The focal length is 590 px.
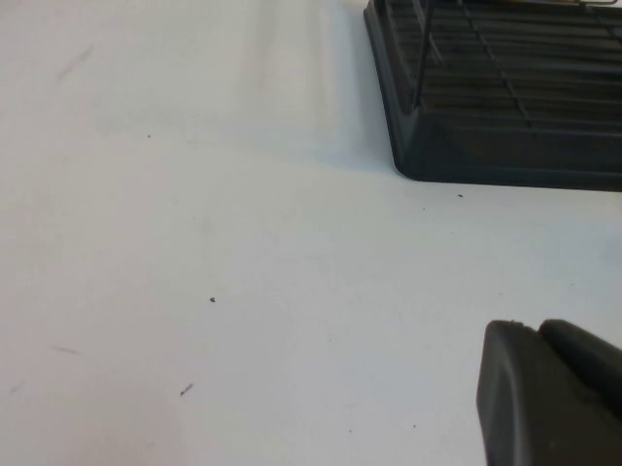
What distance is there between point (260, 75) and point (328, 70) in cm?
5.7

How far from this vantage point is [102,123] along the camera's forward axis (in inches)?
16.68

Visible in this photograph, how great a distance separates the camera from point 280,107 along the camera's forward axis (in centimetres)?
44.7

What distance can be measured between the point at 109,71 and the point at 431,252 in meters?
0.308

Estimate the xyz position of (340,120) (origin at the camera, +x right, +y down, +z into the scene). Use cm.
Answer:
(2.0, -8.7, 43.4)

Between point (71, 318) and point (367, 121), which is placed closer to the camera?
point (71, 318)

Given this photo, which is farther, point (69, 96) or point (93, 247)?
point (69, 96)

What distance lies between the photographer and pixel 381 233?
34.3 centimetres

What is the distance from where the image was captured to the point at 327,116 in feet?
1.440

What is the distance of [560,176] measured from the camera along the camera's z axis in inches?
14.68

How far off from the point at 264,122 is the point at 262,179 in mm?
68

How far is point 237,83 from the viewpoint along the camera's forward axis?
47.1cm

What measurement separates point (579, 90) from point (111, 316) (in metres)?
0.359

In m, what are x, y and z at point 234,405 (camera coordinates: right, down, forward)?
(-0.035, 0.073, 0.261)

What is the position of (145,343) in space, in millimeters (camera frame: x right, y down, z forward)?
(-81, 50, 286)

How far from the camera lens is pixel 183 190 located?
1.213 feet

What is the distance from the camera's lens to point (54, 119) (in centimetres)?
42.7

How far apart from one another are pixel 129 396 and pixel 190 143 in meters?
0.198

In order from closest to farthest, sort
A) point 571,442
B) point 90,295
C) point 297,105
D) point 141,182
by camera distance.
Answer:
point 571,442 → point 90,295 → point 141,182 → point 297,105

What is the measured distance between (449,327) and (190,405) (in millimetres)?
129

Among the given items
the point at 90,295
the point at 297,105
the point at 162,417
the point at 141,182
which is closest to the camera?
the point at 162,417

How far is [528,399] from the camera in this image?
0.086m
